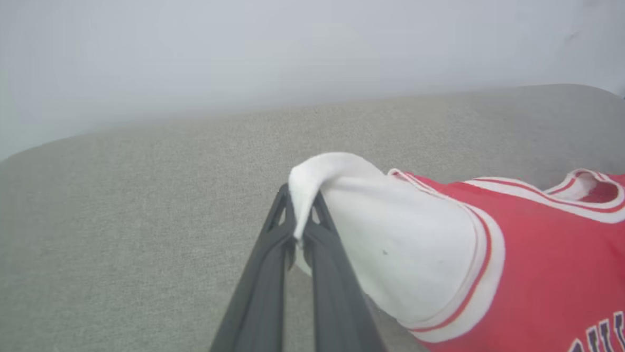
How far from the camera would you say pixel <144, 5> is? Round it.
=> About 15 inches
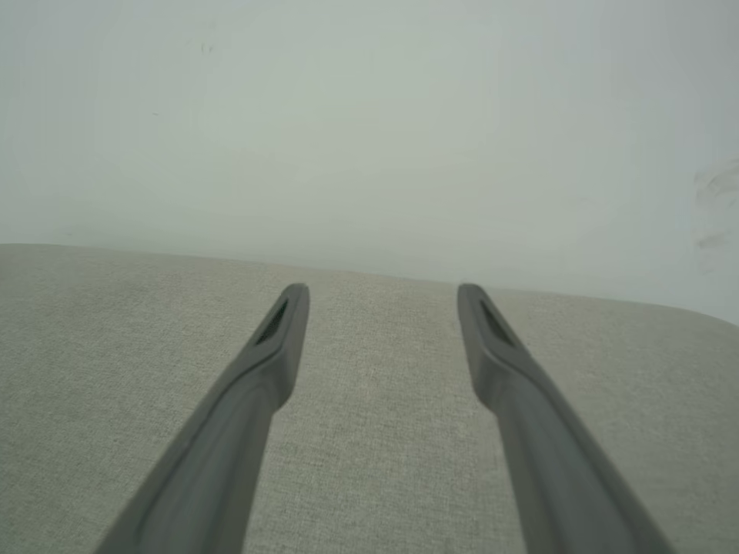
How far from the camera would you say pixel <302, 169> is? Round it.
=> About 23 inches
